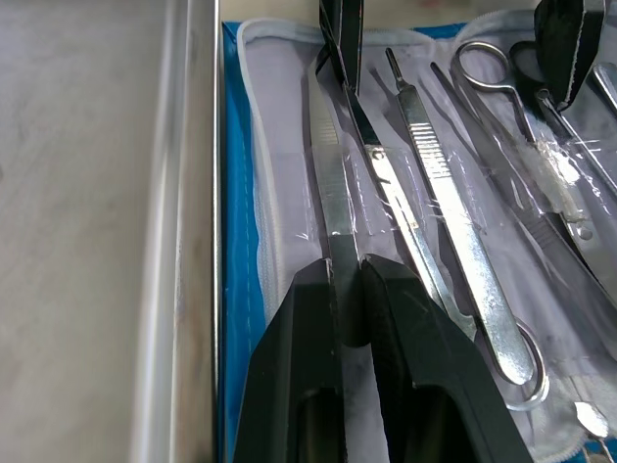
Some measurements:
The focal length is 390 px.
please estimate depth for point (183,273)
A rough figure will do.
approximately 10 cm
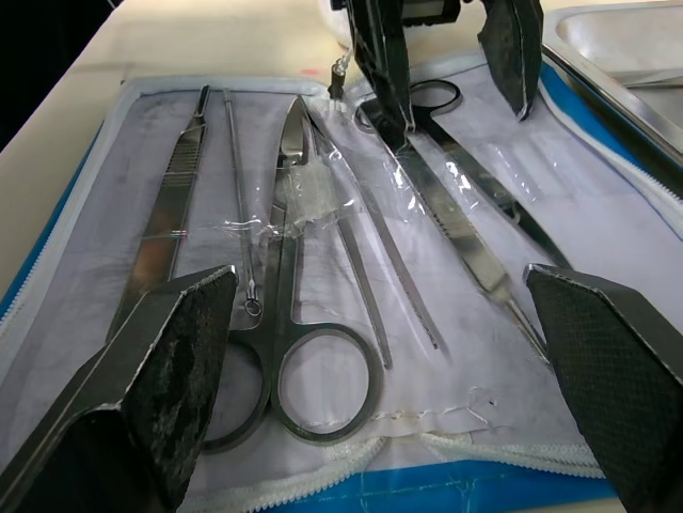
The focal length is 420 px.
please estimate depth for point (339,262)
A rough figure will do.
approximately 11 cm
